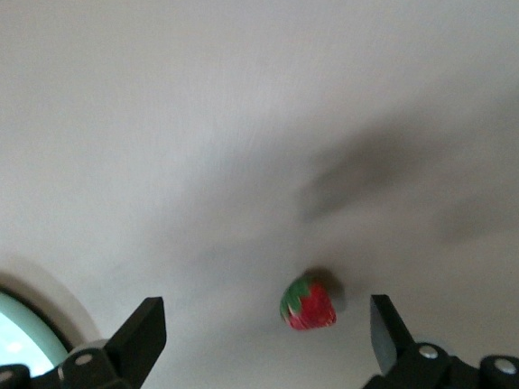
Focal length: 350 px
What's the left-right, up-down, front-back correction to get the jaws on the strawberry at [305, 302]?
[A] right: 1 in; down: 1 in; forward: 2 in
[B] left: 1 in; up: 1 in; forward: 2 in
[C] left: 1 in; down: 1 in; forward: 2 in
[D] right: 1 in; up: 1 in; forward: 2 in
A
